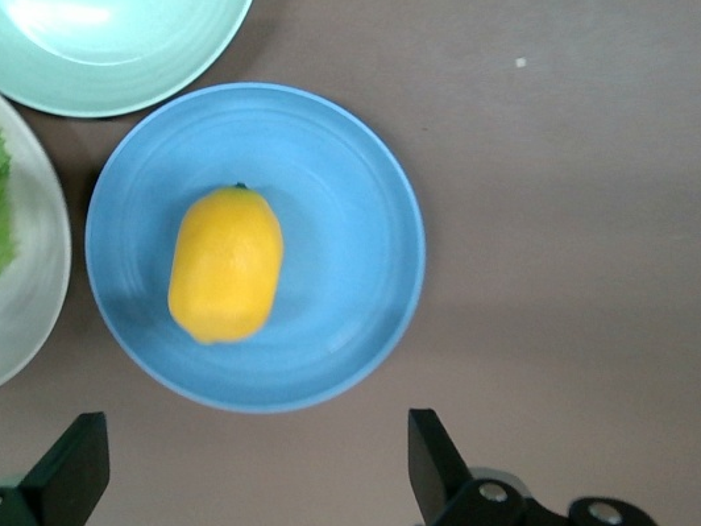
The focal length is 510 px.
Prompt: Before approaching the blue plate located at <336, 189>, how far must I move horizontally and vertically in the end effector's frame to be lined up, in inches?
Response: right by 1.5; up by 2.7

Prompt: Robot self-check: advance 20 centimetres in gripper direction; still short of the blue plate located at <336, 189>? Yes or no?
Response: no

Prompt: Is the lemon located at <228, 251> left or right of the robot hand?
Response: left

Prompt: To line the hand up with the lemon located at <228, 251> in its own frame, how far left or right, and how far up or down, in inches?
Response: left by 0.8; up by 1.6

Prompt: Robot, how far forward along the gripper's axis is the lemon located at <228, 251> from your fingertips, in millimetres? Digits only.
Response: 100

